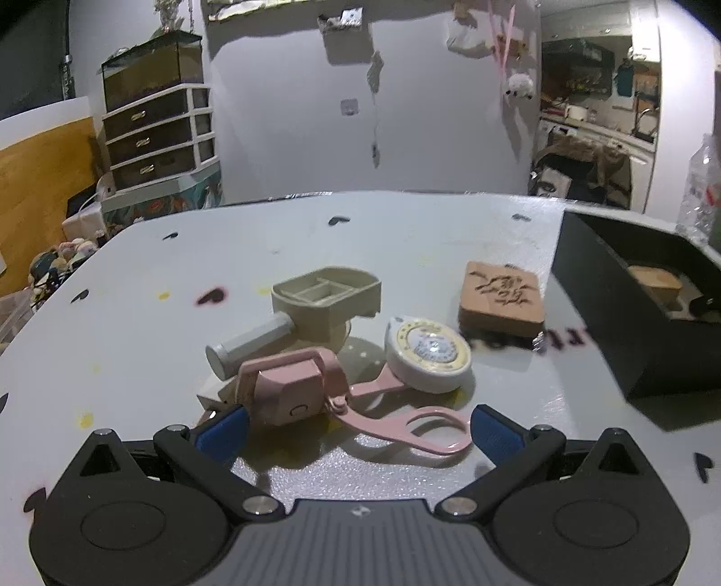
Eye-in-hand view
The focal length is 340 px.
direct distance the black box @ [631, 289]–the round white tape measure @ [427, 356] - 147 millimetres
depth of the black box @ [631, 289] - 166 millimetres
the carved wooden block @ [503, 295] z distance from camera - 232 millimetres
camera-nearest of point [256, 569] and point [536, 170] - point [256, 569]
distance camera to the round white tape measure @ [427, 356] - 181 millimetres
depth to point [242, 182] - 1045 millimetres
